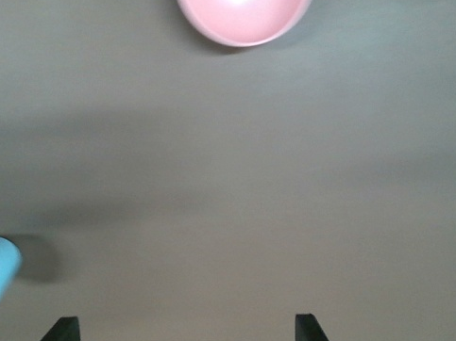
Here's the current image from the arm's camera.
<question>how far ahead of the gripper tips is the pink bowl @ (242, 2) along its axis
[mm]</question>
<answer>About 264 mm along the axis.</answer>
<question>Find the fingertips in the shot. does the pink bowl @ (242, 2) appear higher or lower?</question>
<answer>The pink bowl @ (242, 2) is higher in the shot.</answer>
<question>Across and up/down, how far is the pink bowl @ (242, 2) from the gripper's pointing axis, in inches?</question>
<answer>Go 1.7 in to the right and 9.2 in up.</answer>
